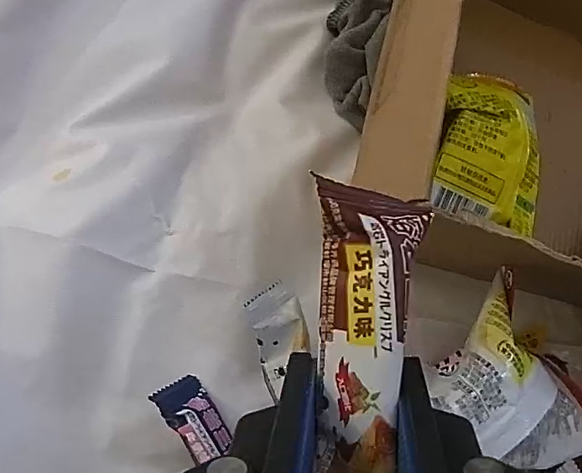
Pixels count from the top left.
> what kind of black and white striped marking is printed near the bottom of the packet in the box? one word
Barcode
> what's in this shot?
A gripper holds a brown and white snack packet above a white sheet, with other wrapped snacks and an open cardboard box holding a yellow packet nearby.
> Which is more close to camera, the yellow packet at (486, 156) or the brown chocolate snack packet at (361, 308)?
The brown chocolate snack packet
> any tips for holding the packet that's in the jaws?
Grip it gently so the wrapper doesn't tear and the contents don't get crushed.
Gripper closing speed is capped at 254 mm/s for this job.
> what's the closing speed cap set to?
254 mm/s
